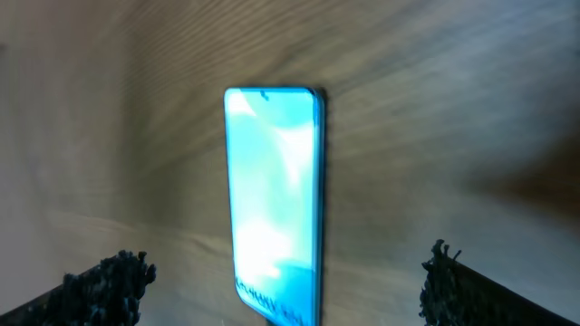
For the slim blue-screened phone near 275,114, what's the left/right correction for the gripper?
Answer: Left 0.3in.
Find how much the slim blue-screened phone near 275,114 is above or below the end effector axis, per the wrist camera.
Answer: Up 1.0in.
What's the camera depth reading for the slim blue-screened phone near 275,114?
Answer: About 6.6in.
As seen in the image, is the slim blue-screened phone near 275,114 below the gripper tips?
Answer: No.
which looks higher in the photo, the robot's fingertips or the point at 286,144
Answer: The point at 286,144.
